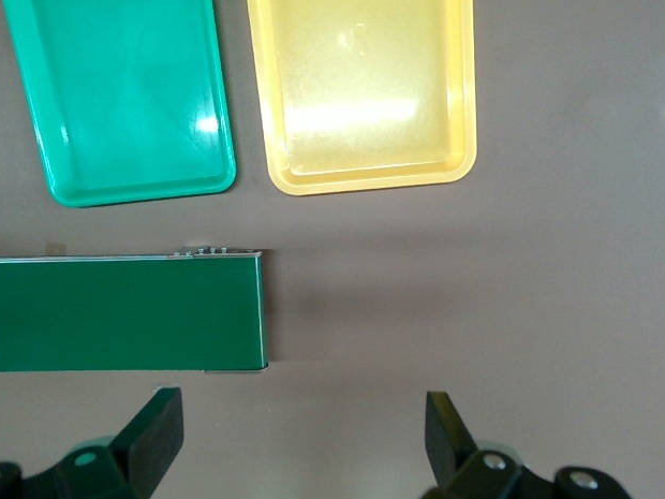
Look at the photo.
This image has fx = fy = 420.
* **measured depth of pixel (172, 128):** 0.547 meters
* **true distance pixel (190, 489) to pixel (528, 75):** 0.784 meters
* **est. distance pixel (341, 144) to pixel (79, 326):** 0.414 meters
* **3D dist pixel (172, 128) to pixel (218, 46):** 0.120 meters
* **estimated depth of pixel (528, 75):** 0.523 meters
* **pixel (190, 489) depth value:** 0.661 meters
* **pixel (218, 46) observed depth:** 0.518 meters
